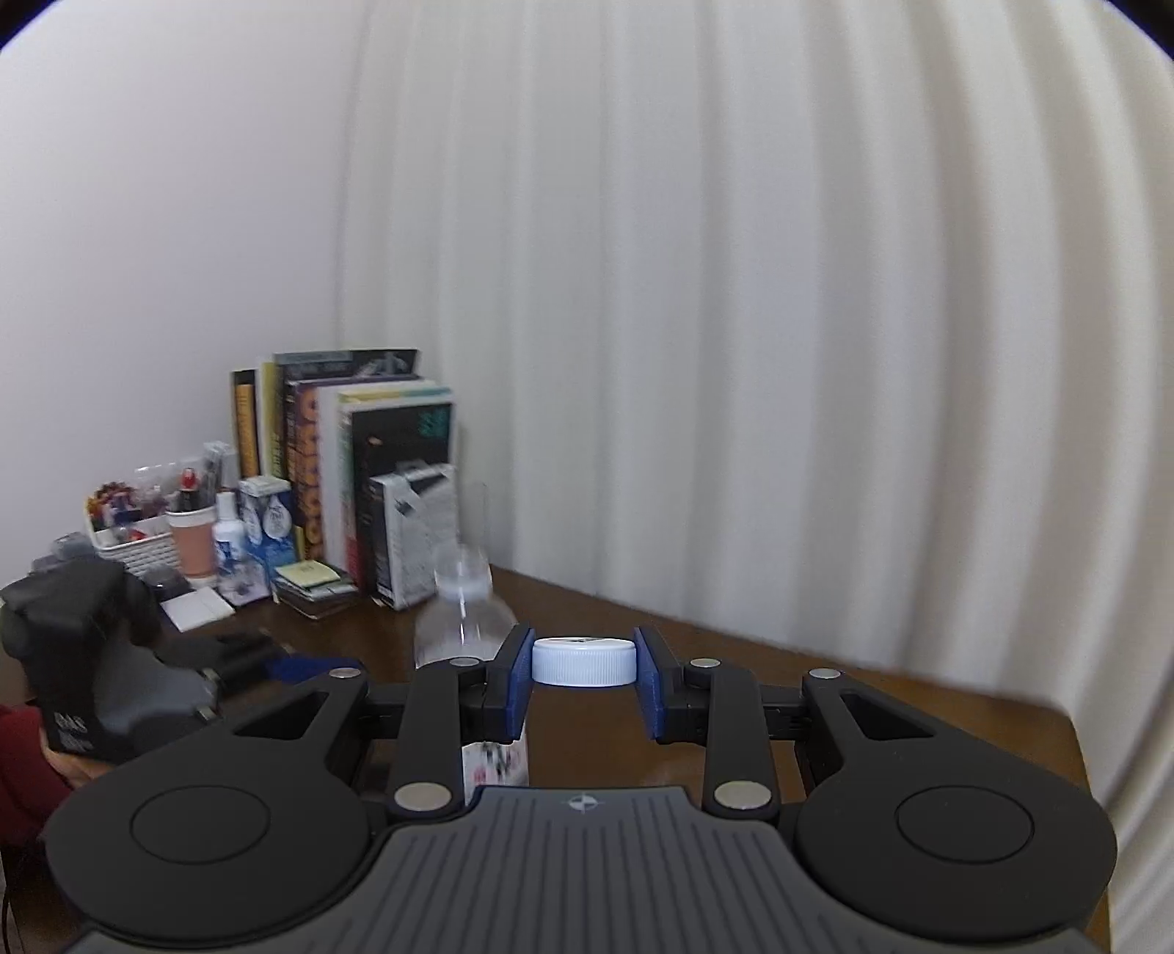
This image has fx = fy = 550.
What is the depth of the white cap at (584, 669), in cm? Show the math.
True size ~ 1.2 cm
Edges: (584, 637), (584, 688)
Size in pixels = 688 - 637 = 51 px
Distance = focal length * true size / size in pixels = 550 * 1.2 / 51 = 12.9 cm
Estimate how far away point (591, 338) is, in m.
0.633
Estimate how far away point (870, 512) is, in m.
0.505
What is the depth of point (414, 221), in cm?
74.0
